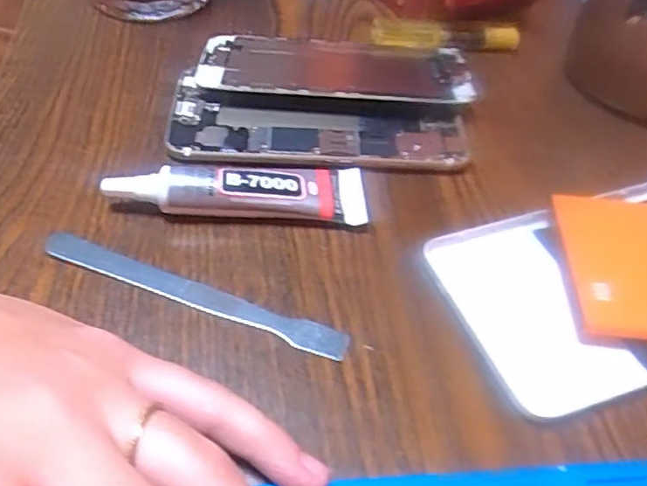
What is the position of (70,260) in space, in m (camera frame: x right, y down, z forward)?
(-0.096, 0.007, 0.216)

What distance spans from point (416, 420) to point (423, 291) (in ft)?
0.164

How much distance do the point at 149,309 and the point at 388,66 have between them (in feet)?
0.618

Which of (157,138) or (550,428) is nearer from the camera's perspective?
(550,428)

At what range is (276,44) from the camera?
0.323 meters

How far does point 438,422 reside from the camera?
0.192 meters

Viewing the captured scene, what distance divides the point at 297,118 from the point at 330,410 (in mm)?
147

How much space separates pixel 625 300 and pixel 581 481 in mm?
69

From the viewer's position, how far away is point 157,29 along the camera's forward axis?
0.335 metres

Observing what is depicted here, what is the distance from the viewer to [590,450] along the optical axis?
0.193 m

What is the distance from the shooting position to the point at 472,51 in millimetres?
329

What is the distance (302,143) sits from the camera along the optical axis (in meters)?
0.266

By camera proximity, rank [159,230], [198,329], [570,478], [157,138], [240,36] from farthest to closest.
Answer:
1. [240,36]
2. [157,138]
3. [159,230]
4. [198,329]
5. [570,478]

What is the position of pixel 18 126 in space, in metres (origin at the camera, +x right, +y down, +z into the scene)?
(-0.143, -0.055, 0.265)

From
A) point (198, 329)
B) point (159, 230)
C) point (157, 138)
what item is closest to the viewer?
point (198, 329)

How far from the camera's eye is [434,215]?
0.255 meters

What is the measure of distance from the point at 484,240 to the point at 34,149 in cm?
19.9

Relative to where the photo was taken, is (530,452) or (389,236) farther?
(389,236)

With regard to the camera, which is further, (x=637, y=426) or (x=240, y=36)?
(x=240, y=36)

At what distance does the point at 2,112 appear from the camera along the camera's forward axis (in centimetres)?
27.2

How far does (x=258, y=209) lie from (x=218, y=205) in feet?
0.053

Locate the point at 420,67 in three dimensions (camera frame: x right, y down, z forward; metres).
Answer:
(0.049, -0.091, 0.313)

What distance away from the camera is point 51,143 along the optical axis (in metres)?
0.259
